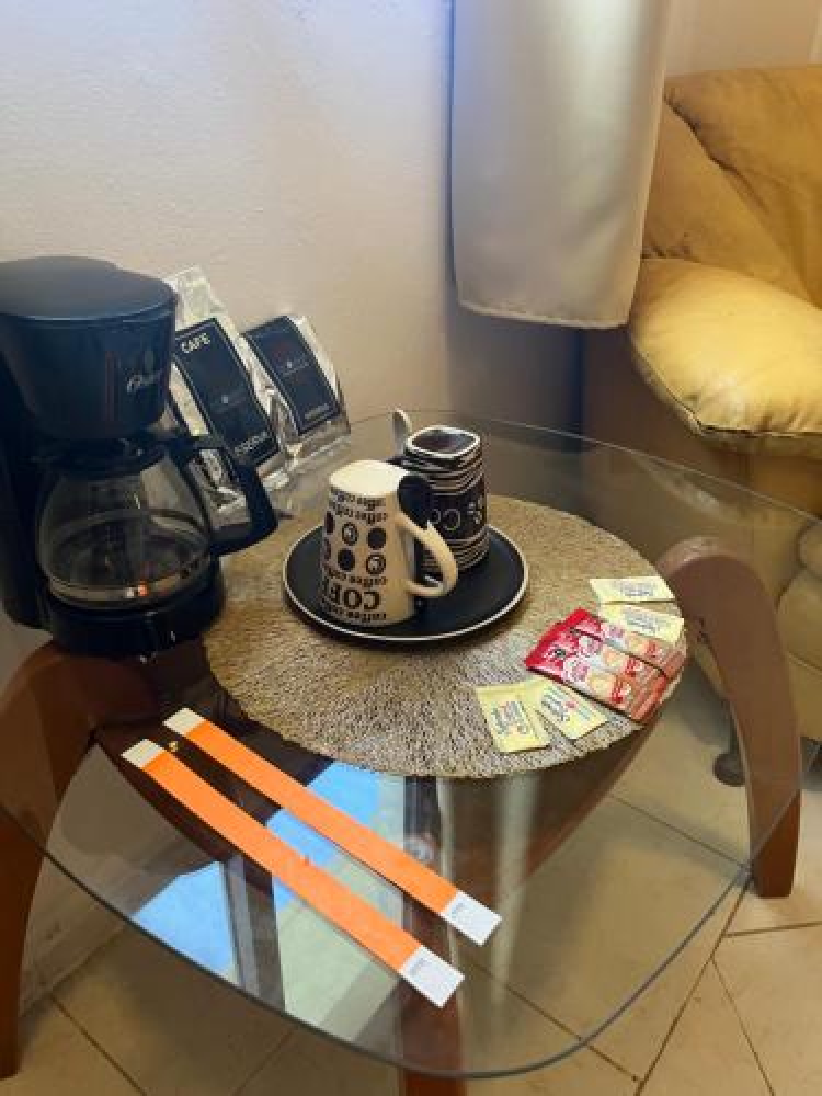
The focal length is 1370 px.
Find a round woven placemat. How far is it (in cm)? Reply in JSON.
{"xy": [421, 678], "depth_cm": 94.5}
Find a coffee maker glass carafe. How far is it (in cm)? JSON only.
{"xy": [134, 522], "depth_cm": 99.3}
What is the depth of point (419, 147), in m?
1.345
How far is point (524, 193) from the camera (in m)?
1.336
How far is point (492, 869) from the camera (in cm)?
88.1
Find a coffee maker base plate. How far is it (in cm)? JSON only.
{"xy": [139, 621], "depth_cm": 95.2}
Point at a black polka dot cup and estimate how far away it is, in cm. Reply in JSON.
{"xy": [380, 546], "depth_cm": 95.3}
